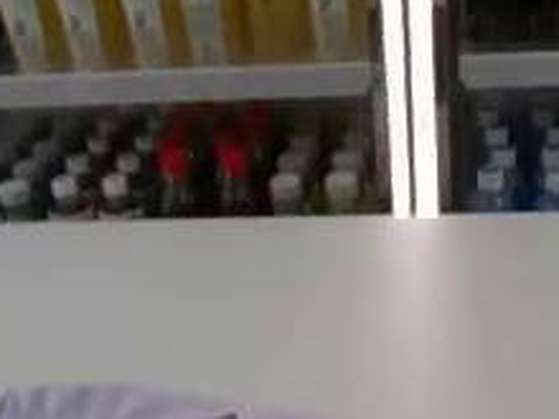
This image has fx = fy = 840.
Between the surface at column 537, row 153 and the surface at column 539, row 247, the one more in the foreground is the surface at column 539, row 247.
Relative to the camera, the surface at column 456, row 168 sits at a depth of 96.8 cm.
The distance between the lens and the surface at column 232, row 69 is 98.2 cm.
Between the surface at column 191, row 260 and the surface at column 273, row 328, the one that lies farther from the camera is the surface at column 191, row 260.
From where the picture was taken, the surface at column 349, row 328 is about 37.3 cm away.
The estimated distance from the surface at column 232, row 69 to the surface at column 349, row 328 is 65.0 cm.
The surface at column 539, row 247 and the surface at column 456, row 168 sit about 56.6 cm from each other.
